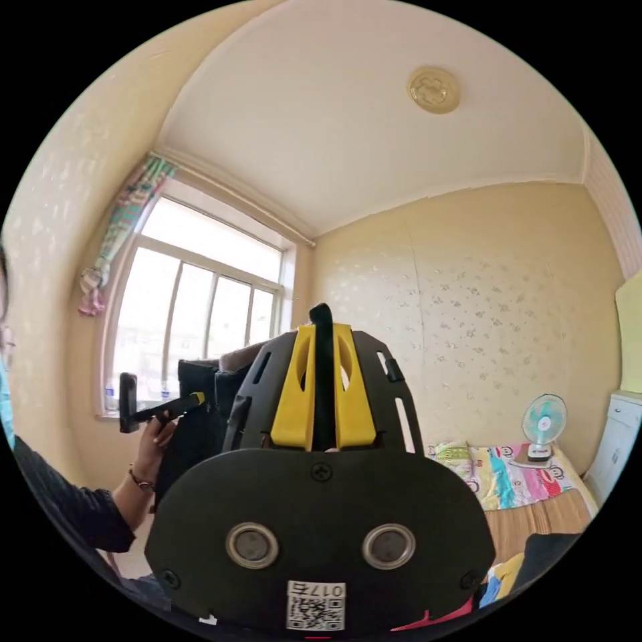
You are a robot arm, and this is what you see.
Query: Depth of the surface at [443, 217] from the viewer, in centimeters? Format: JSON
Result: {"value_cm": 141.1}
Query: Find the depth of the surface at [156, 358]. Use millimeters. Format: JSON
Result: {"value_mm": 1182}
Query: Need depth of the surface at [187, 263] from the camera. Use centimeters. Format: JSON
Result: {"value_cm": 143.6}
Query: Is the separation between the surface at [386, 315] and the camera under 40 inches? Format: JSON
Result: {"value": false}
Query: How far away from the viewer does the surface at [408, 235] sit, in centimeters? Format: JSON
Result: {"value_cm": 162.8}
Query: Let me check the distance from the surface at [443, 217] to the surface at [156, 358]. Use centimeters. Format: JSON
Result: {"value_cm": 288.0}
